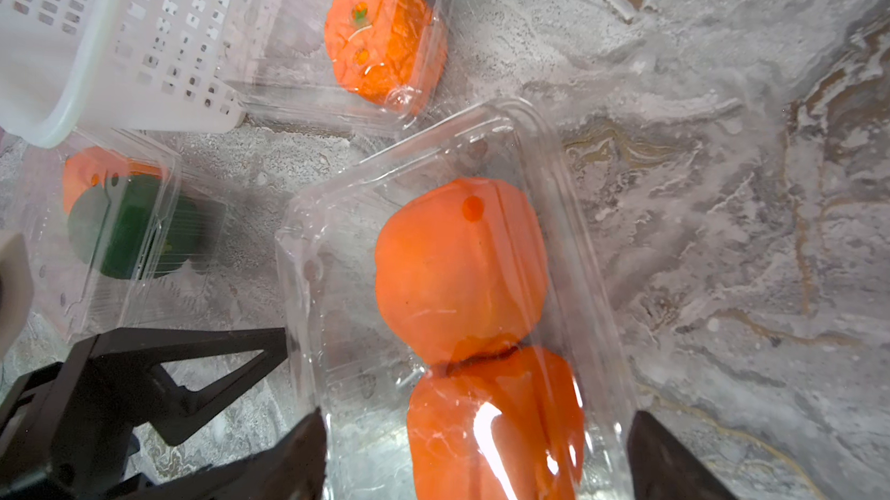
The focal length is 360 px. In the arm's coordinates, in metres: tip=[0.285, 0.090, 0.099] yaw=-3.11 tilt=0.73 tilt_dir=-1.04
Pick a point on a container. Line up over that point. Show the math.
Container: at (308, 275)
Where the gripper would land: (511, 398)
Offset right in the picture ≈ -0.163 m
Offset up in the picture ≈ 0.043 m
Picture right, in the arm's axes = (cos(yaw), sin(yaw)) = (cos(-3.11), sin(-3.11)) = (-1.000, -0.032)
Picture up, in the arm's axes = (-sin(yaw), cos(yaw)) = (0.032, -1.000)
Move = offset right × picture right + offset up × picture up = -0.163 × (-1.000, -0.032) + 0.043 × (0.032, -1.000) = (0.164, -0.038) m
New position = tip + move = (0.285, 0.090) + (0.164, -0.038) = (0.449, 0.052) m
Distance to move = √(0.164² + (-0.038)²) = 0.168 m
Lined up to begin with (within 0.02 m)? 0.168 ≥ 0.02, so no
